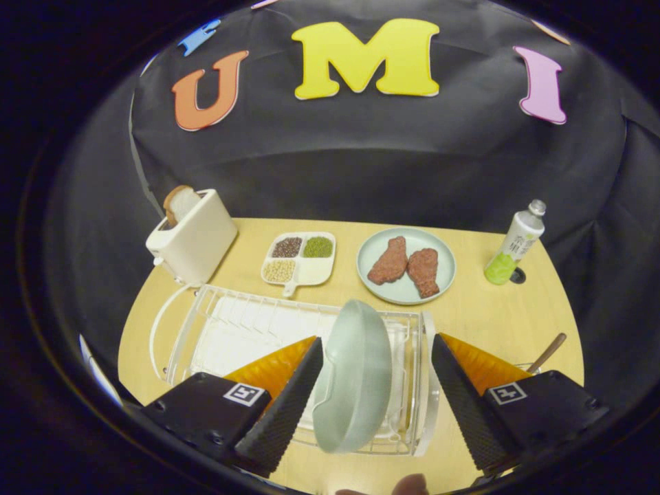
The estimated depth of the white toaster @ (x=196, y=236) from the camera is 434 mm.
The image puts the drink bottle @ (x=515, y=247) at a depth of 283 mm.
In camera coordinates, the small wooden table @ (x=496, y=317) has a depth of 305 mm.
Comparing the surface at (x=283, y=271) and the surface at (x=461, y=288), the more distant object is the surface at (x=283, y=271).
